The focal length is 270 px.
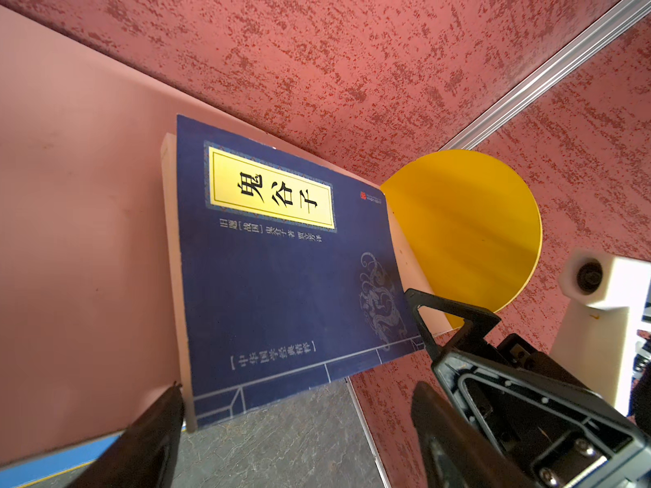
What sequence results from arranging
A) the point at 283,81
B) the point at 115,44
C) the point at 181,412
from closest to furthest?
the point at 181,412 < the point at 115,44 < the point at 283,81

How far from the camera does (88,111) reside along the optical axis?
0.131m

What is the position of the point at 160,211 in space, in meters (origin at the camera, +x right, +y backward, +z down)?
(-0.086, -0.134, -0.016)

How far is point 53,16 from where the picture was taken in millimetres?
191

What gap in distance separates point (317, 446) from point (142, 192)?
639 millimetres

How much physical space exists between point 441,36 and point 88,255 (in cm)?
45.4

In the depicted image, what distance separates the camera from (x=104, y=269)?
0.340 feet

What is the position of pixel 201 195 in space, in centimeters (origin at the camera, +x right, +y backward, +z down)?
(-6.1, -12.8, -2.2)

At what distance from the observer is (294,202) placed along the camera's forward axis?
0.177m

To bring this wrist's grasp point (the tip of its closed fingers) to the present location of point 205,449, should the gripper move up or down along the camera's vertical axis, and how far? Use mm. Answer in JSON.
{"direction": "down", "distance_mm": 269}

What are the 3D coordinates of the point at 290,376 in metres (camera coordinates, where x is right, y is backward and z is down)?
(-0.017, -0.128, 0.058)

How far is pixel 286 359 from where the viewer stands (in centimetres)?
13.0

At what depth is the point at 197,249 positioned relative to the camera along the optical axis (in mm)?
118

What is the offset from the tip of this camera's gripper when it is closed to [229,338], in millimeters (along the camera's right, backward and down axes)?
(-32, -19, -12)

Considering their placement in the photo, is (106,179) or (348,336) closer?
(106,179)

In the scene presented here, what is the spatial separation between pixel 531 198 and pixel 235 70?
1.083 ft

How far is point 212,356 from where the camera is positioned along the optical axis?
0.345ft

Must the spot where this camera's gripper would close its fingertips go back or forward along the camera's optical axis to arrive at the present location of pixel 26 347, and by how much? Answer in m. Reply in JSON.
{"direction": "back", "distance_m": 0.017}

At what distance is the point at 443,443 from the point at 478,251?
0.927 feet

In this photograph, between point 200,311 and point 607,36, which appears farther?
point 607,36

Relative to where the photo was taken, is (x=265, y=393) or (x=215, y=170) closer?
(x=265, y=393)

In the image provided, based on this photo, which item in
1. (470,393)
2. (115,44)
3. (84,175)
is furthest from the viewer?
(115,44)

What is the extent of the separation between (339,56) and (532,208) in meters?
0.263

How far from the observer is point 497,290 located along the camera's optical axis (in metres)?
0.306

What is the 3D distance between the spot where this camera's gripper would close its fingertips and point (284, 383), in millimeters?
32

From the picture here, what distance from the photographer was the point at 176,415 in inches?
3.35

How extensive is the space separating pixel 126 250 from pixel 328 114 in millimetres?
356
